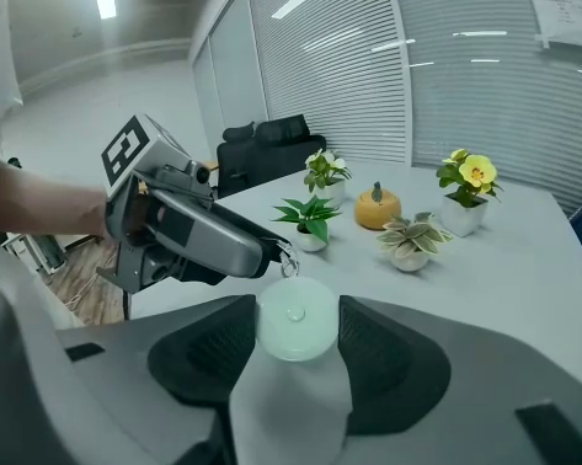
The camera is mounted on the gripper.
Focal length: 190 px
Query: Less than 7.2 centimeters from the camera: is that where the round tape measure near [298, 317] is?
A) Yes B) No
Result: B
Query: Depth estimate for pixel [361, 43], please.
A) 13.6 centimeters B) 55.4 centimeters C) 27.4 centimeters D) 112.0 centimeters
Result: B
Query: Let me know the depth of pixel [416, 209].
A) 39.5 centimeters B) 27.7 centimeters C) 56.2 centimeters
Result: A
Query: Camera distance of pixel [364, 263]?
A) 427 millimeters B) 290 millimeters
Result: B
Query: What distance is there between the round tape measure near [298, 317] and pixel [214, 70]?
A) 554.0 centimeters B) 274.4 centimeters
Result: B
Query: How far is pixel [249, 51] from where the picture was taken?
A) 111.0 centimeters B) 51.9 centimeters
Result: A
